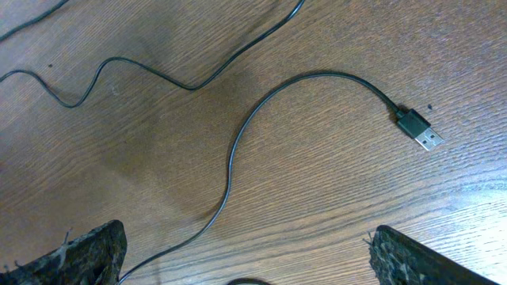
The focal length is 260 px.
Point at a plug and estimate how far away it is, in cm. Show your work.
Pixel: (414, 125)
Endpoints: (404, 114), (435, 146)
Apparent size = sqrt((435 - 404)^2 + (146 - 114)^2) = 45 px
Actual size ≈ 3.2 cm
Distance = focal length * actual size / apparent size = 260 * 3.2 / 45 = 18.5 cm
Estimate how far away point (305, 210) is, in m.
0.218
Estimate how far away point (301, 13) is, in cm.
20.4
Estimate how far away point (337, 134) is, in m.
0.203
